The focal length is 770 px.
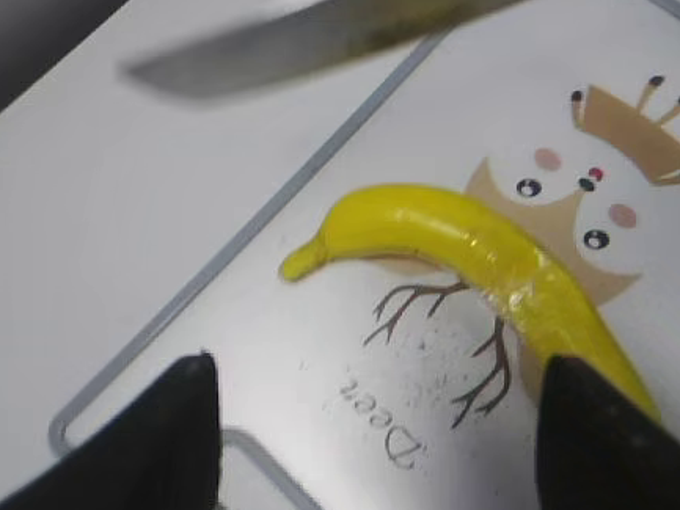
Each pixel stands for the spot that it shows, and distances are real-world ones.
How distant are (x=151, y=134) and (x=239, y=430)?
15.7 centimetres

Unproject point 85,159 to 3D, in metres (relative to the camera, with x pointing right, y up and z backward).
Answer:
(-0.131, 0.050, -0.401)

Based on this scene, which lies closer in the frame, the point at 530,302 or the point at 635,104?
the point at 530,302

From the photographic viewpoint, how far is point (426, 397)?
34.8 cm

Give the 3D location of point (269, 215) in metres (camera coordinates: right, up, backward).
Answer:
(-0.034, 0.019, -0.376)

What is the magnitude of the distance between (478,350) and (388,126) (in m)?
0.118

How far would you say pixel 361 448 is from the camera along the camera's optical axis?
1.141 ft

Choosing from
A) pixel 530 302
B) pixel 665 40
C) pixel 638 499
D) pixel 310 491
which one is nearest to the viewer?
pixel 638 499

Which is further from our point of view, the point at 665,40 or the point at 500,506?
the point at 665,40

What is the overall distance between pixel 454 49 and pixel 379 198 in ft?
0.326

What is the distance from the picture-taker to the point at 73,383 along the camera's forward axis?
0.375 metres

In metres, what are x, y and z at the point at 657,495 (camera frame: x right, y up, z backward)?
(0.037, -0.028, -0.092)

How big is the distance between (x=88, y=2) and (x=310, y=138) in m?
0.159

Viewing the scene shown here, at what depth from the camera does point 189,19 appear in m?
0.411

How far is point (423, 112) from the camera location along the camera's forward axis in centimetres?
37.9

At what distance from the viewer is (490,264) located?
325mm

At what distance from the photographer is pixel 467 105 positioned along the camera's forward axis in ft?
1.235

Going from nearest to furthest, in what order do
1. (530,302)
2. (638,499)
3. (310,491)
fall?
(638,499) < (530,302) < (310,491)

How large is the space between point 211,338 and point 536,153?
178 millimetres

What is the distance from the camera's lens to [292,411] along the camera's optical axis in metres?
0.355

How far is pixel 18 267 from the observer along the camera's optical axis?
39.2cm

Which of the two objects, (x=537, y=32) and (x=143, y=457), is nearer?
(x=143, y=457)

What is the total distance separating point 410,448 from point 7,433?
189 mm
